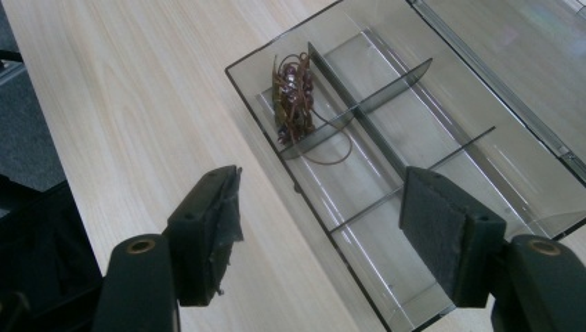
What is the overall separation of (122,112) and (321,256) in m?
0.198

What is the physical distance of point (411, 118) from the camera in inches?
8.39

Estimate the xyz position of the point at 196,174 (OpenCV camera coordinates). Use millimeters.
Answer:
(-71, 7, 225)

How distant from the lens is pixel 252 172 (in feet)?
0.720

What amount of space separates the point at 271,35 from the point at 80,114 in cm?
17.5

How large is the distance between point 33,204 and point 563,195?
0.606 m

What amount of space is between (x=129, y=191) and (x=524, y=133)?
11.23 inches

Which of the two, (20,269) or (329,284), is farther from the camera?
(20,269)

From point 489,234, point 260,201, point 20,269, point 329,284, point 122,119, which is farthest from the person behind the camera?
point 20,269

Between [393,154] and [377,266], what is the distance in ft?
0.247

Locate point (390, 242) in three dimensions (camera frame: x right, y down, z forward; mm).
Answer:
(64, 50, 194)

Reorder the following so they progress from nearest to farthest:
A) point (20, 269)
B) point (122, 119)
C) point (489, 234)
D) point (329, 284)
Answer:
point (489, 234), point (329, 284), point (122, 119), point (20, 269)

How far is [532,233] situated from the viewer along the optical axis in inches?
7.22

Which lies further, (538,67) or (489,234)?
(538,67)

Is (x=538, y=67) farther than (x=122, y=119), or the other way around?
(x=122, y=119)

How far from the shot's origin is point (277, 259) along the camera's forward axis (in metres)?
0.201

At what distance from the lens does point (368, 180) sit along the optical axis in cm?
20.7

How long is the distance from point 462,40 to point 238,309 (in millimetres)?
251

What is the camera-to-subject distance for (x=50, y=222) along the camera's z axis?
359 millimetres

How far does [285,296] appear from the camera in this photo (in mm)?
194

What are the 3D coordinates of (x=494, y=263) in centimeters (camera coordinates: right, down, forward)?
(4.6, 2.2, 6.8)

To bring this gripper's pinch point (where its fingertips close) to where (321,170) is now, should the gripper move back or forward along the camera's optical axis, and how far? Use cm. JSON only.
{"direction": "forward", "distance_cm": 10.0}

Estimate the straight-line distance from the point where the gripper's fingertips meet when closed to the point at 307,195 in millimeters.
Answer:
99

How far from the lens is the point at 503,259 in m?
0.066

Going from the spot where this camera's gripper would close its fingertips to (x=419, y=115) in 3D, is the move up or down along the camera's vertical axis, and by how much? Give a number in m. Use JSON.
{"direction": "up", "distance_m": 0.042}

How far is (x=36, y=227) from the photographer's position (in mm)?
370

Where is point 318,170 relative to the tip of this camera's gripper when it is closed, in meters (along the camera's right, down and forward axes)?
(0.010, -0.003, 0.101)
